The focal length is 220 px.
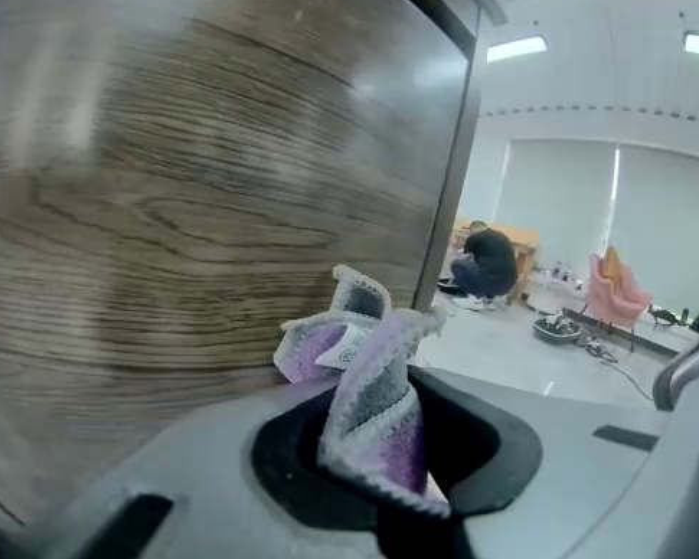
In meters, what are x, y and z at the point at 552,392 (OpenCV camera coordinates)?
(0.966, 0.598, 0.739)

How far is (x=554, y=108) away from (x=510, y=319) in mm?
3256

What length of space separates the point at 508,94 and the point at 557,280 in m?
2.80

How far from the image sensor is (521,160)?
254.6cm

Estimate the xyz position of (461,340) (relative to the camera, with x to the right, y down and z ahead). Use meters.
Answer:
(0.666, 0.385, 1.192)

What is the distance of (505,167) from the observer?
108.84 inches

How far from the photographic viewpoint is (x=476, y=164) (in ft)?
10.31

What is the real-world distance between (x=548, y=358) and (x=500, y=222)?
269.3 centimetres

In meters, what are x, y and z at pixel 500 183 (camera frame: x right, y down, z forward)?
(2.467, -1.584, 2.854)

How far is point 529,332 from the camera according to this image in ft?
4.67

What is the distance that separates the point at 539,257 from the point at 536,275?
20.30 inches

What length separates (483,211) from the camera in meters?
3.14

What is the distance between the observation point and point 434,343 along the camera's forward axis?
1.12 m

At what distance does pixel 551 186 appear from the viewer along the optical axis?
7.298 ft

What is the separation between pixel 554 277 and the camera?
6.760 ft

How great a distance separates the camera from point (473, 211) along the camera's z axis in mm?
3290

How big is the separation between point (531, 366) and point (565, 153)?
10.956 ft

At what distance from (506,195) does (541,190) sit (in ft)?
1.89
